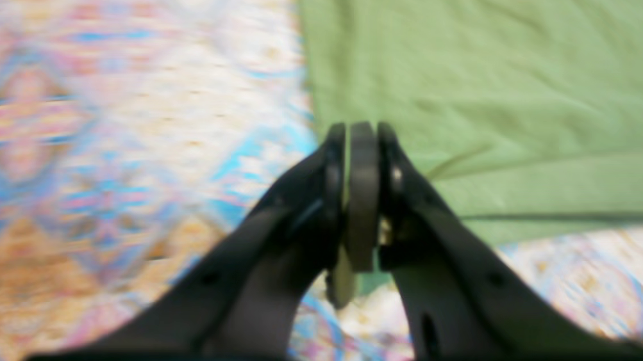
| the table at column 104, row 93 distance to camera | 30.1 centimetres. |
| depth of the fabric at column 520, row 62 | 28.3 centimetres. |
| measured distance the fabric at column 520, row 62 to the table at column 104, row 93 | 35.2 centimetres. |
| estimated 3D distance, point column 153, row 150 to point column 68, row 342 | 15.5 centimetres. |
